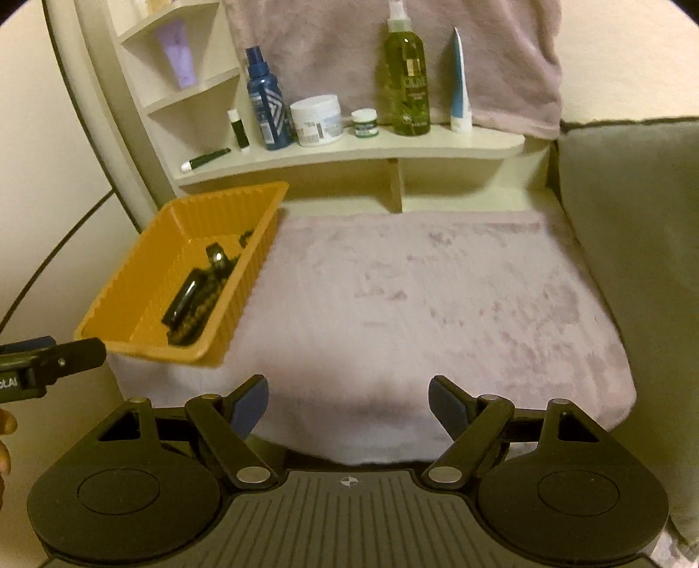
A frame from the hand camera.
The spot at pixel (205, 209) appears at a camera distance of 16.6 inches.
From where the picture was taken, the blue bottle at (264, 101) is about 13.6 inches away.
The range from the camera to the white jar at (316, 119) is 13.8 inches.
The vector from the basket at (130, 284) to the cream shelf at (349, 153) has a length of 12.5 inches.
Of the basket at (130, 284) and the green spray bottle at (406, 83), the one farther from the camera is the basket.
The scene depth at the spot at pixel (250, 134) is 16.9 inches.
